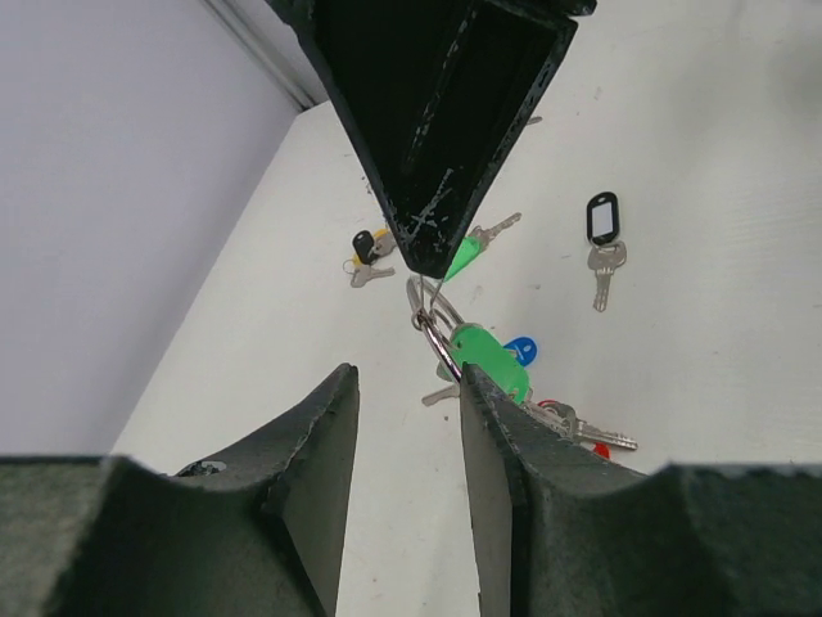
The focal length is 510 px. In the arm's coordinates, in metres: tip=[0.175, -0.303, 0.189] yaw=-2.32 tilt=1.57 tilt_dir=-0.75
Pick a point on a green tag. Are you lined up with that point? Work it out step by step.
Green tag: pixel (475, 346)
Spot straight below the gripper: (596, 526)
Gap right in the picture ≈ 0.009 m, after correcting for the viewing angle (in raw pixels, the point is left of the landing spot)
Gap up in the picture ≈ 0.023 m
Picture right, in the arm's axes = (cos(yaw), sin(yaw)) = (cos(-2.32), sin(-2.32)) = (-0.681, -0.732)
Picture up, in the arm's axes = (-sin(yaw), cos(yaw)) = (0.732, -0.681)
Move = gap right × picture right + gap up × picture up = 0.009 × (-0.681, -0.732) + 0.023 × (0.732, -0.681) = (0.011, -0.022) m
New position = tip + move = (0.175, -0.303) + (0.011, -0.022) = (0.186, -0.325) m
Distance to move = √(0.011² + (-0.022)²) = 0.025 m
Lined up (within 0.02 m)? 0.025 ≥ 0.02, so no
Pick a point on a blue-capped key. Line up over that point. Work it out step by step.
Blue-capped key: pixel (523, 346)
Spot straight below the gripper: (596, 526)
Gap right in the picture ≈ -0.022 m
Gap up in the picture ≈ 0.119 m
Picture right, in the arm's axes = (cos(yaw), sin(yaw)) = (cos(-2.32), sin(-2.32)) = (-0.681, -0.732)
Picture up, in the arm's axes = (-sin(yaw), cos(yaw)) = (0.732, -0.681)
Move = gap right × picture right + gap up × picture up = -0.022 × (-0.681, -0.732) + 0.119 × (0.732, -0.681) = (0.102, -0.065) m
New position = tip + move = (0.175, -0.303) + (0.102, -0.065) = (0.277, -0.368) m
Distance to move = √(0.102² + (-0.065)²) = 0.121 m
Already lined up (within 0.02 m)? 0.121 ≥ 0.02, so no
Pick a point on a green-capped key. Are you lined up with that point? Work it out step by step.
Green-capped key: pixel (475, 243)
Spot straight below the gripper: (596, 526)
Gap right in the picture ≈ -0.046 m
Gap up in the picture ≈ 0.229 m
Picture right, in the arm's axes = (cos(yaw), sin(yaw)) = (cos(-2.32), sin(-2.32)) = (-0.681, -0.732)
Picture up, in the arm's axes = (-sin(yaw), cos(yaw)) = (0.732, -0.681)
Move = gap right × picture right + gap up × picture up = -0.046 × (-0.681, -0.732) + 0.229 × (0.732, -0.681) = (0.199, -0.122) m
New position = tip + move = (0.175, -0.303) + (0.199, -0.122) = (0.374, -0.425) m
Distance to move = √(0.199² + (-0.122)²) = 0.233 m
Lined up (within 0.02 m)? 0.233 ≥ 0.02, so no
